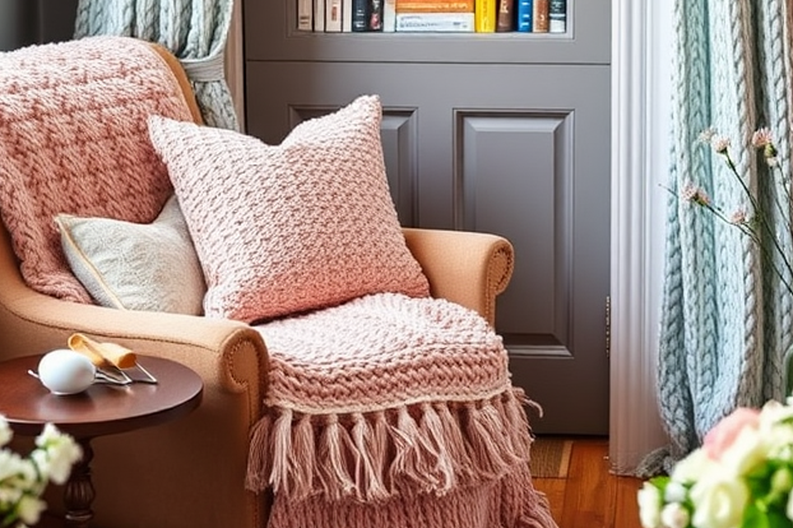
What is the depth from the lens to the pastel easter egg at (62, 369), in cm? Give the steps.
Edges: (36, 372), (95, 372)
Physical span across the line of sight ≈ 9.0 cm
Span in pixels = 95 − 36 = 59 px
Focal length ≈ 2180 px
Distance from the camera = focal length × physical span ÷ span in pixels = 2180 × 9.0 ÷ 59 = 332.5 cm
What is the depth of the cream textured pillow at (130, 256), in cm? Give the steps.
Edges: (63, 253), (197, 254)
Physical span across the line of sight ≈ 23.0 cm
Span in pixels = √((197 − 63)² + (254 − 253)²) = 134 px
Distance from the camera = focal length × physical span ÷ span in pixels = 2180 × 23.0 ÷ 134 = 374.2 cm
